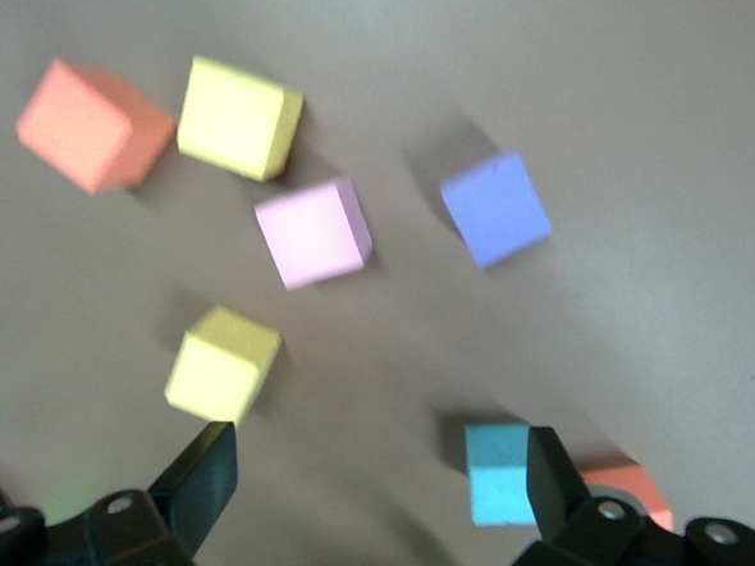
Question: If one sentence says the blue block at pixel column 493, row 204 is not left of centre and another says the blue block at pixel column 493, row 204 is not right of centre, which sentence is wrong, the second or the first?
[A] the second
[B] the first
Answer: A

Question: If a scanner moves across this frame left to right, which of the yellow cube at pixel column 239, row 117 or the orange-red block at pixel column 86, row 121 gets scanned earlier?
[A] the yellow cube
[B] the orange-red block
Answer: B

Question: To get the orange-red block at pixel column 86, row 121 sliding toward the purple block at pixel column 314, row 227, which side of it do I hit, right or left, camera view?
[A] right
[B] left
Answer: B

